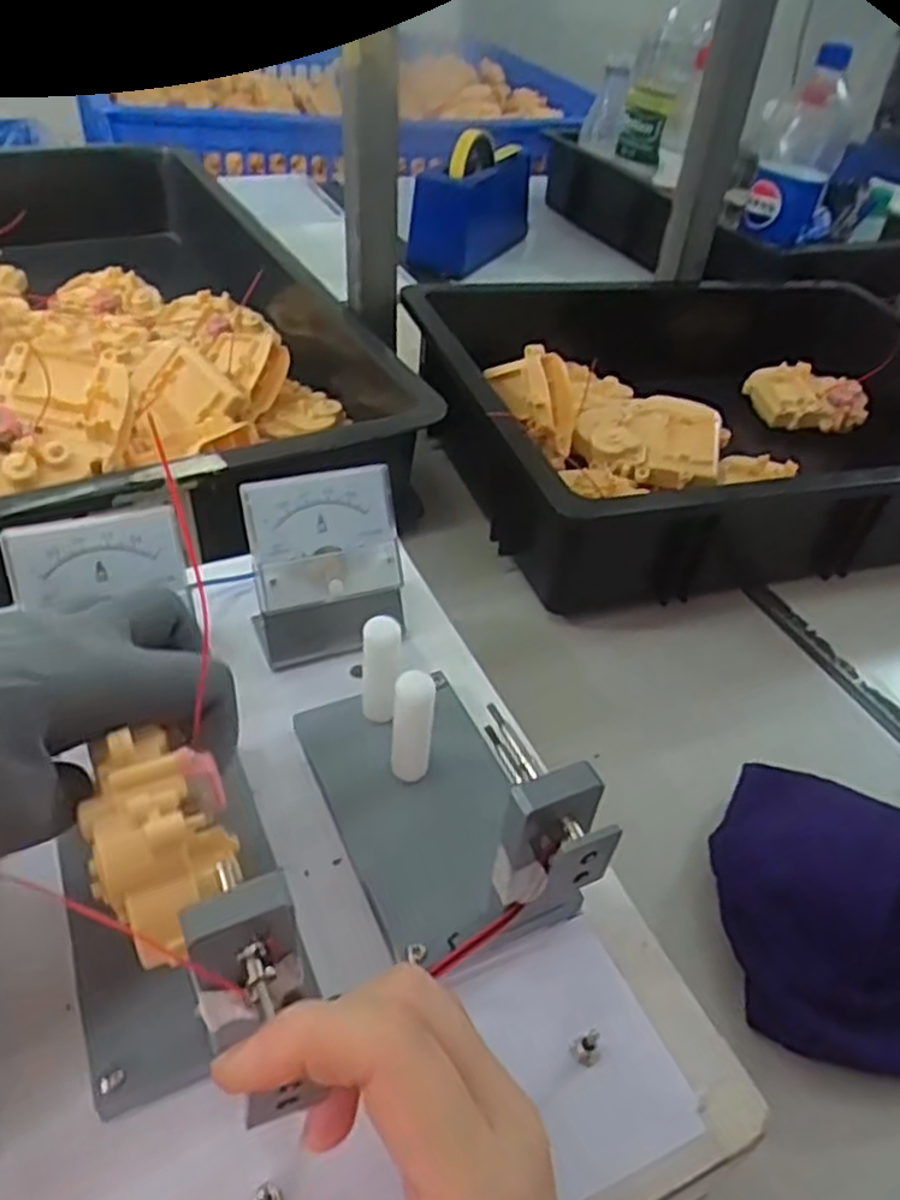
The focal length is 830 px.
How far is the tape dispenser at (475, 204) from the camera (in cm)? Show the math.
Endpoints: (468, 128), (467, 276)
Real size ≈ 16.8 cm
Size in pixels = sqrt((468 - 467)^2 + (276 - 128)^2) = 148 px
Distance from the camera = focal length * real size / size in pixels = 830 * 16.8 / 148 = 94.2 cm
